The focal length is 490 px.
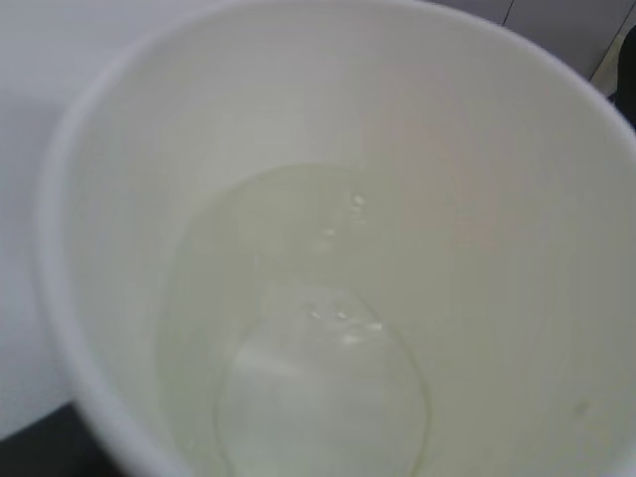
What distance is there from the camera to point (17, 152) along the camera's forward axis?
28.3 centimetres

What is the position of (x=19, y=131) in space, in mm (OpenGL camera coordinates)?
(-178, 54, -295)

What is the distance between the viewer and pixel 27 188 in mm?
266

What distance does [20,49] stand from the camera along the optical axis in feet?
1.154

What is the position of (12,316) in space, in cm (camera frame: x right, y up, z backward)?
(-13.3, -4.1, -21.5)

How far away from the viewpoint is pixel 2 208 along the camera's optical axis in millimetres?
254

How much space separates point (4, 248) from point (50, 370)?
0.239 ft

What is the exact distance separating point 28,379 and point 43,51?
25.6cm

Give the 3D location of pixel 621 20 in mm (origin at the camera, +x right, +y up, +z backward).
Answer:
(1012, 674, -1641)

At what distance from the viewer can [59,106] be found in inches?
12.43

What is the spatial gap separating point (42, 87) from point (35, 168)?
80 millimetres

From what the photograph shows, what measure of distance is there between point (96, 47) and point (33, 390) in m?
0.266

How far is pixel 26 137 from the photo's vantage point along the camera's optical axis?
11.48 inches

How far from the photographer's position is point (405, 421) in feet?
0.669

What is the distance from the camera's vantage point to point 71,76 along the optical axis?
340 millimetres

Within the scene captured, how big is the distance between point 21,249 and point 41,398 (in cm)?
8.0

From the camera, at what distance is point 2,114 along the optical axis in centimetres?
30.3

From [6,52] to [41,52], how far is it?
0.022 m
